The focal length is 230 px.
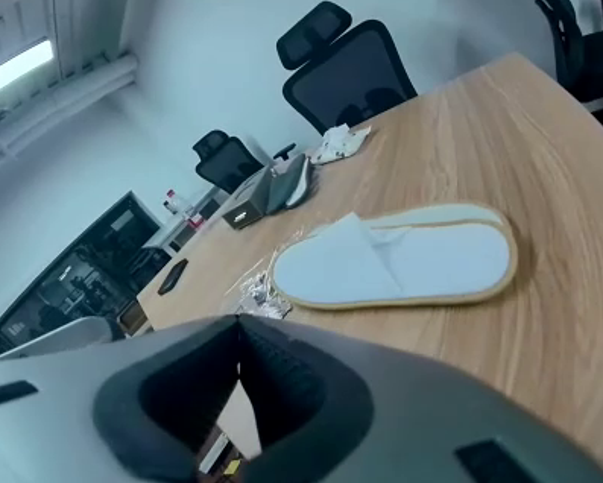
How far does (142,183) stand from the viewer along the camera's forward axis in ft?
7.814

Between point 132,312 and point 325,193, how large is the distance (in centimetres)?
296.0

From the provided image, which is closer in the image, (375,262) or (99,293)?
(375,262)

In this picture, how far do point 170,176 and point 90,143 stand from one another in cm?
116.6

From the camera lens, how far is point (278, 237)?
49.9 cm

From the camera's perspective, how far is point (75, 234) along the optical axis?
1859 millimetres

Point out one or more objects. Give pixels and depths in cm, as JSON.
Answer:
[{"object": "slipper", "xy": [398, 260], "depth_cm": 23.8}]

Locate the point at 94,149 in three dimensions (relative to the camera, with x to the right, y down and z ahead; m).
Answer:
(-2.502, -1.099, 1.954)

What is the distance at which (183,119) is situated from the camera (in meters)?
2.119

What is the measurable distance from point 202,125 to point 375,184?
2305 mm

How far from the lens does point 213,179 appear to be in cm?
169.0

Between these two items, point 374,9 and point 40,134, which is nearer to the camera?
point 374,9

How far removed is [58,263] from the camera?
1.770 m

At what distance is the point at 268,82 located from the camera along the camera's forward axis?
1.486 meters

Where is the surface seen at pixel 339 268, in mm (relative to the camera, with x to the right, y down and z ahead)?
(44, 31, 277)

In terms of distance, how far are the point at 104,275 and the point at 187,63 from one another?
8.441ft

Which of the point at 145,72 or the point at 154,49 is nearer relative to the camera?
the point at 154,49

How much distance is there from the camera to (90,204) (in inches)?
77.65
